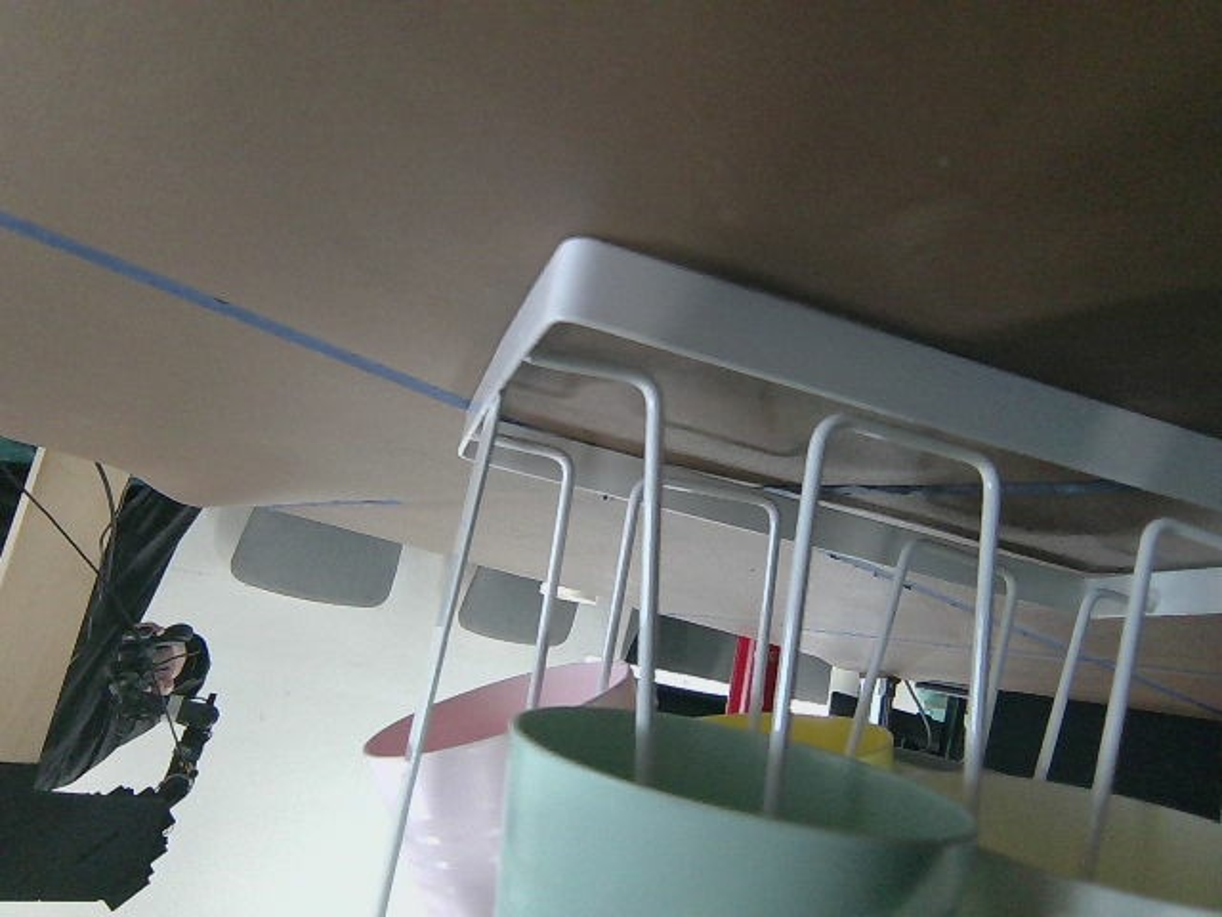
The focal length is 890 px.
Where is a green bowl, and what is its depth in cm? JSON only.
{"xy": [860, 841], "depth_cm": 11.5}
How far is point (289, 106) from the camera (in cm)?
12.2
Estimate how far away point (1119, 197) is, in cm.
10.7
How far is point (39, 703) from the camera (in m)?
1.04
